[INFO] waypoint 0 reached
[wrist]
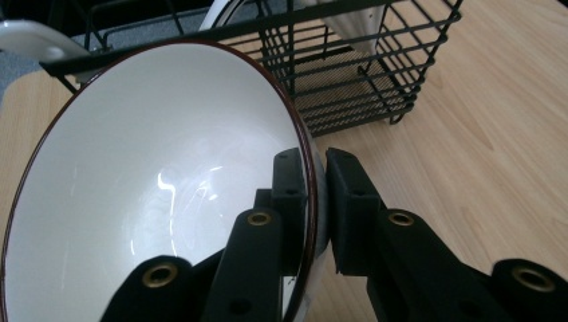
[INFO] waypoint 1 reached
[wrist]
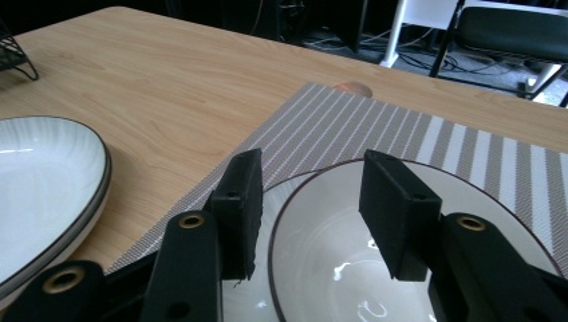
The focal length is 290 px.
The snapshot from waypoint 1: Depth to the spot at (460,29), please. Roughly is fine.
39 in
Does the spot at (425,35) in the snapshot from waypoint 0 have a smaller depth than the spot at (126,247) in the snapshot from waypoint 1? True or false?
false
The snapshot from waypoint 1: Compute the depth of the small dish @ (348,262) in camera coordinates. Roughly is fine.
7 in
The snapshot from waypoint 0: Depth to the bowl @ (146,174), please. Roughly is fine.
7 in
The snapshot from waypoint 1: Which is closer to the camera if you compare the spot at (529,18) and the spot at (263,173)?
the spot at (263,173)
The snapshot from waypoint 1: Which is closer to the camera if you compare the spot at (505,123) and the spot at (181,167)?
the spot at (181,167)
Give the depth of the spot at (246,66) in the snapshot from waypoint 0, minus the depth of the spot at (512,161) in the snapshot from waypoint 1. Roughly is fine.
-6 in
